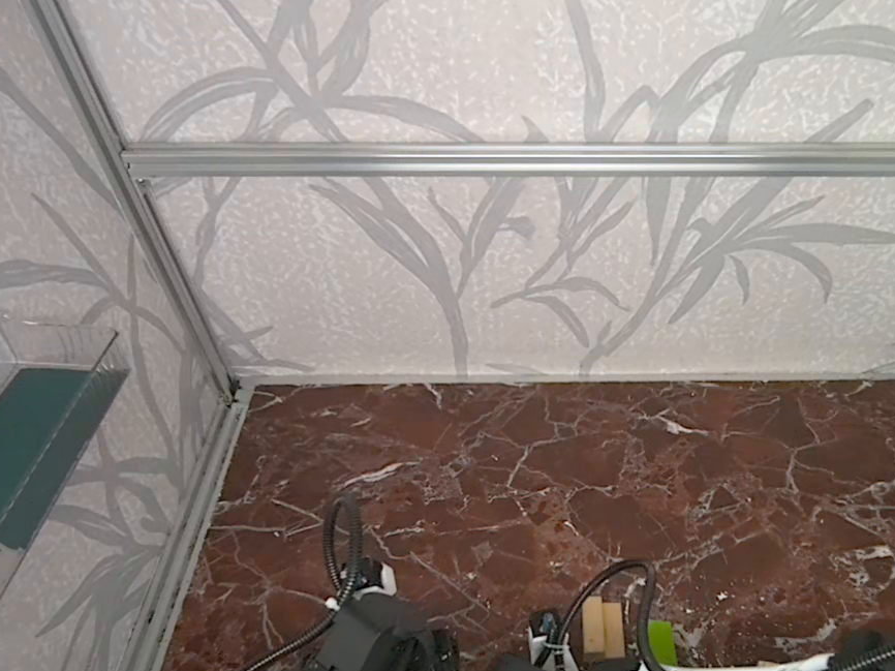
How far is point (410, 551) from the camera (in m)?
1.037
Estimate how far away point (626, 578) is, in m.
1.014
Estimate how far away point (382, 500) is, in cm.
108.9
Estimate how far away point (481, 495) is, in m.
1.102
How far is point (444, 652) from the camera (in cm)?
69.6
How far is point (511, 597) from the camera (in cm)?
99.2
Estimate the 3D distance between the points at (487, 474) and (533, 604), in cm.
22.7
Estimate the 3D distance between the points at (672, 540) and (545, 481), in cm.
20.5
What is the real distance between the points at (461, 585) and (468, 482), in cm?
17.3
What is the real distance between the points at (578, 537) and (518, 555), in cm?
8.7
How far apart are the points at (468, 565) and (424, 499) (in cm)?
12.9
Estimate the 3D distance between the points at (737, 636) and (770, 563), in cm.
12.6
